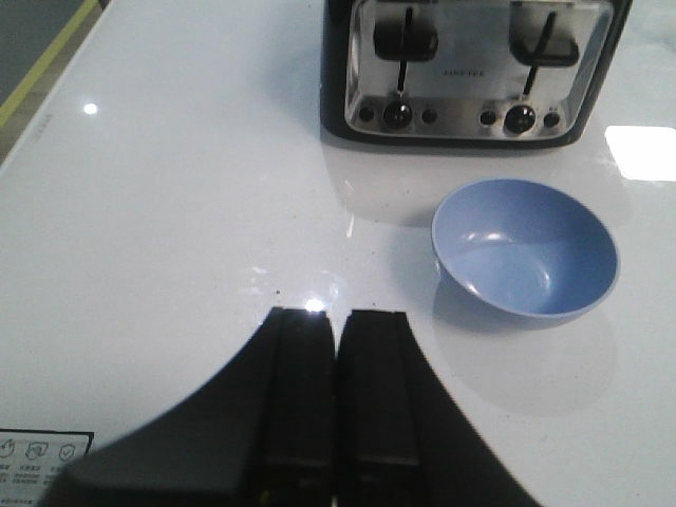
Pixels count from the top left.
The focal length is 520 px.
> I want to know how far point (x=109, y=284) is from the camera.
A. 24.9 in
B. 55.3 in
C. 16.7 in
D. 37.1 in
C
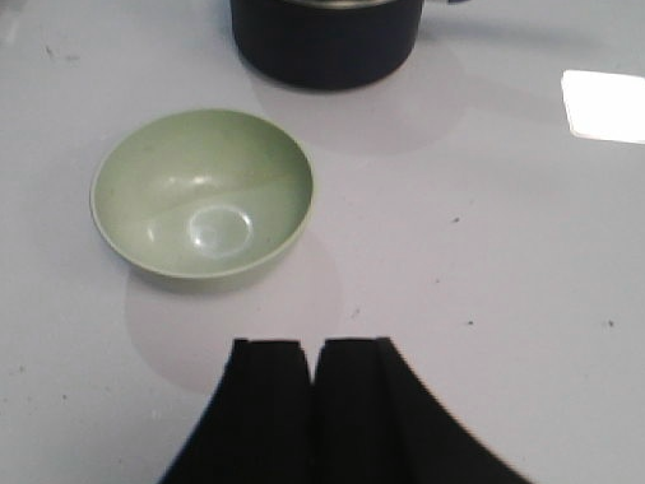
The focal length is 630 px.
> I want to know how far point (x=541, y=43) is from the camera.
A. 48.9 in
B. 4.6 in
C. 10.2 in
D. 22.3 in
D
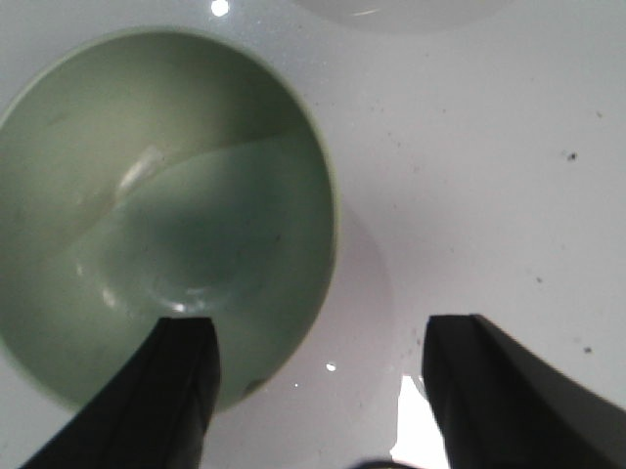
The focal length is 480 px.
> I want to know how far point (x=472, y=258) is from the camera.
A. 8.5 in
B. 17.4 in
A
